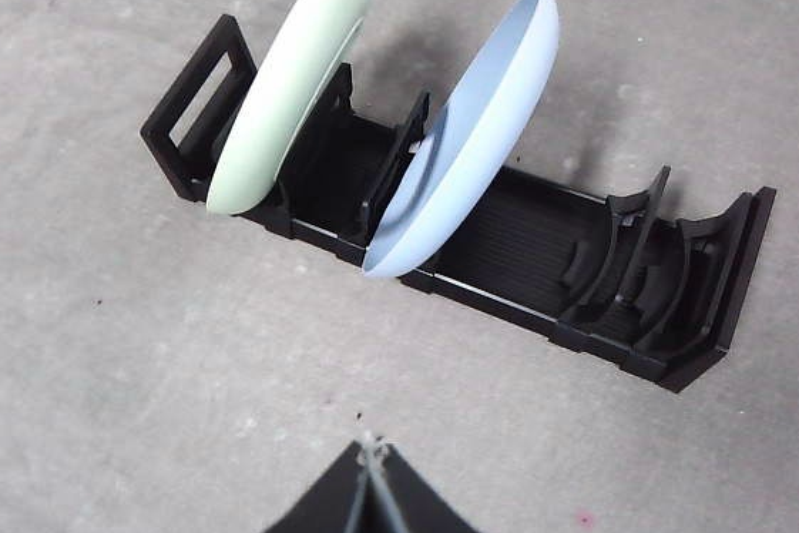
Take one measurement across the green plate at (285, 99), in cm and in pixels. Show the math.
Physical size: about 3.8 cm
Edge pixels: (252, 82), (310, 113)
Apparent size = sqrt((310 - 252)^2 + (113 - 82)^2) = 66 px
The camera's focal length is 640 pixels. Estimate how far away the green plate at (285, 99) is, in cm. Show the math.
Distance from the camera = focal length * physical size / apparent size = 640 * 3.8 / 66 = 36.8 cm
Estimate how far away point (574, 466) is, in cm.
41.9
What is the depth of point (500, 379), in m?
0.443
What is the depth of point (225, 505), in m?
0.424
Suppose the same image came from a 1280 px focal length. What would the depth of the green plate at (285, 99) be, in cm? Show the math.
Distance from the camera = focal length * physical size / apparent size = 1280 * 3.8 / 66 = 73.7 cm
